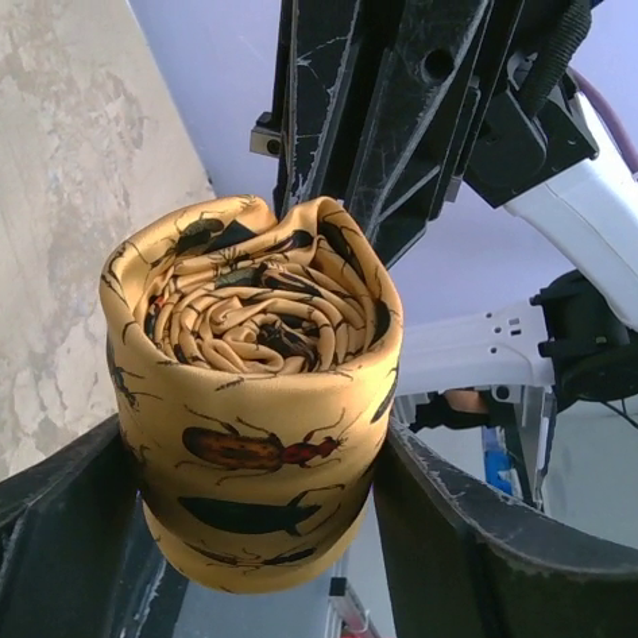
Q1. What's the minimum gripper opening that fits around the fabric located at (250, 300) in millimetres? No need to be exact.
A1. 52 mm

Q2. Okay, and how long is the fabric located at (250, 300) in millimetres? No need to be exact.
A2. 87 mm

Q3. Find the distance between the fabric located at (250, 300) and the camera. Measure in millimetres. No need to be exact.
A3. 124 mm

